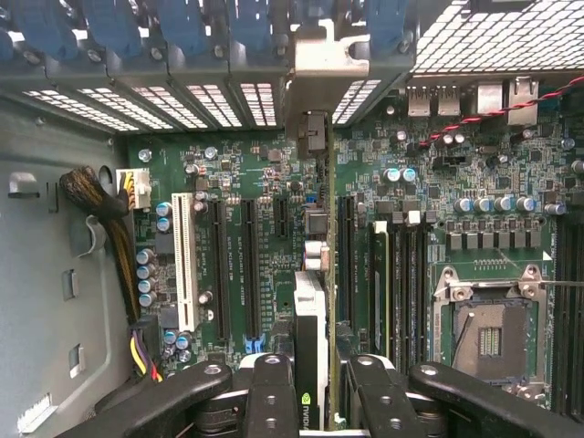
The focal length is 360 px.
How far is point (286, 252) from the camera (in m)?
0.232
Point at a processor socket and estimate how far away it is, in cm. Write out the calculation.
Pixel: (487, 338)
Opposite edges: (433, 324), (545, 329)
Apparent size = sqrt((545 - 433)**2 + (329 - 324)**2) = 112 px
Actual size ~ 7.6 cm
Distance from the camera = focal length * actual size / apparent size = 360 * 7.6 / 112 = 24.4 cm
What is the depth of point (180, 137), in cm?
22.6
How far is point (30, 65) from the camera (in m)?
0.116
